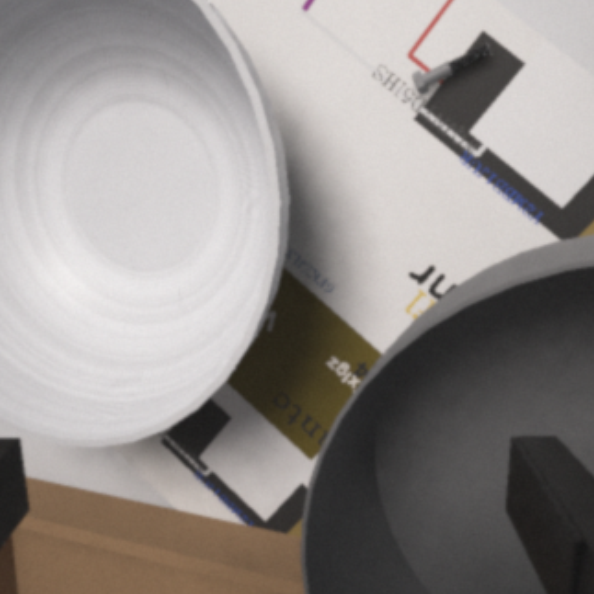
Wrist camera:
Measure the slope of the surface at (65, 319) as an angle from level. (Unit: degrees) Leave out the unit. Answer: 46
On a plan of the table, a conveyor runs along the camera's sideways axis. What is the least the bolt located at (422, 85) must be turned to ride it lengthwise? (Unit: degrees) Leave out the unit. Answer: 25
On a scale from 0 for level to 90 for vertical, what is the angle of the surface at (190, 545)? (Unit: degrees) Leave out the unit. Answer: 89
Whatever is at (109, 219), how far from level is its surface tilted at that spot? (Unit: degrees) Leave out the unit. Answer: 0
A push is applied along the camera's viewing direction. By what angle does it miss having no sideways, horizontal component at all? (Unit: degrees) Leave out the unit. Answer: 24
